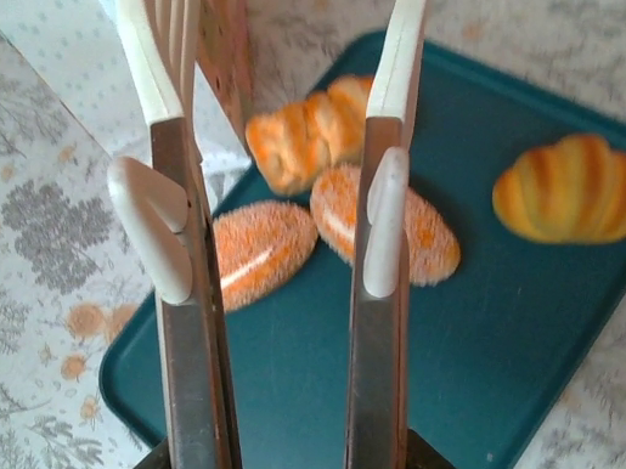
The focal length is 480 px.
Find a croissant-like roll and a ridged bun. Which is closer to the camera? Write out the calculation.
Croissant-like roll: pixel (310, 135), depth ≈ 33.2 cm
Ridged bun: pixel (570, 188), depth ≈ 28.6 cm
Depths: 28.6 < 33.2
Closer to the camera: ridged bun
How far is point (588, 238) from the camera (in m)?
0.303
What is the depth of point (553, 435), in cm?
29.5
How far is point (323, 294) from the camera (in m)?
0.343
